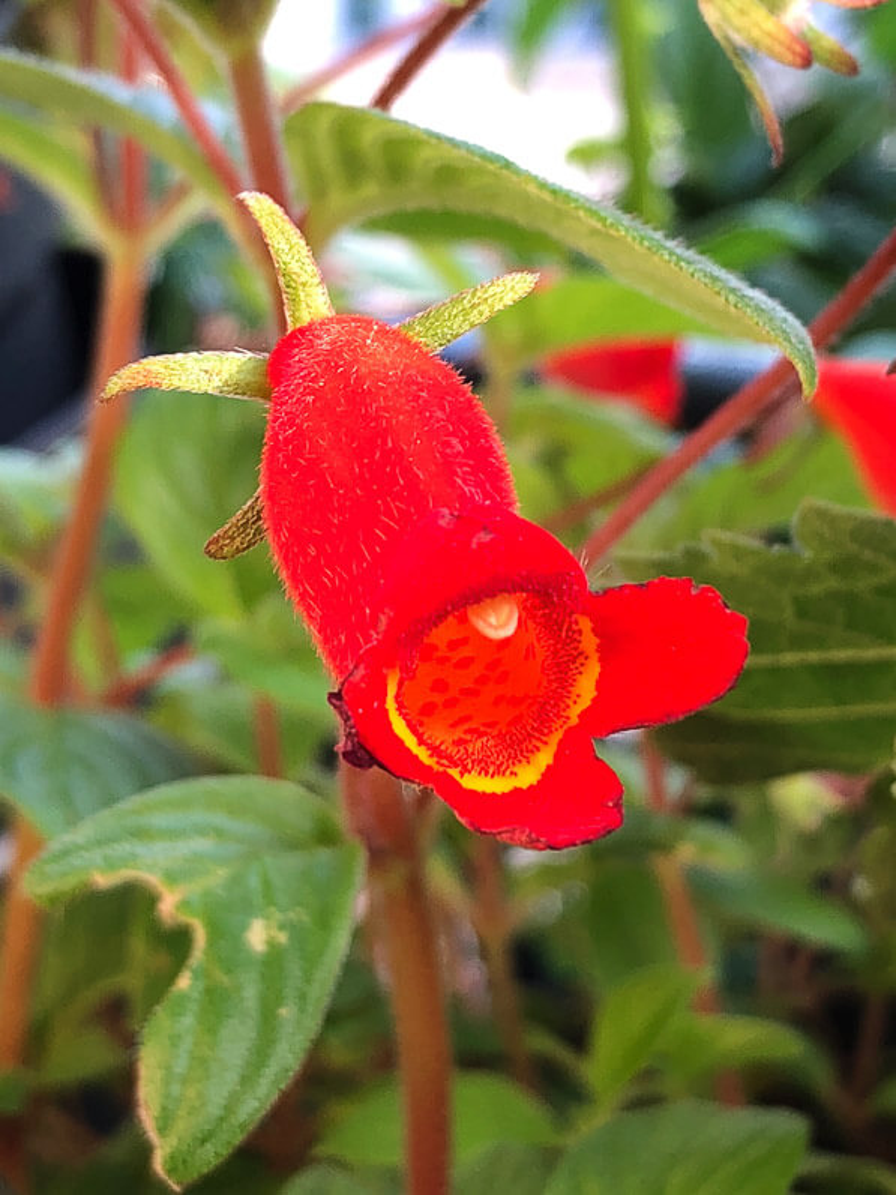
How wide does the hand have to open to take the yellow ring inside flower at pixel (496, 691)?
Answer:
Roughly 11 mm
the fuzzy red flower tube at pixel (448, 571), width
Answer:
Roughly 12 mm
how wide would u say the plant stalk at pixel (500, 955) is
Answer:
Roughly 2 mm
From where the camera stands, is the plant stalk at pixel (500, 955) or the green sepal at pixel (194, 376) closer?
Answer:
The green sepal
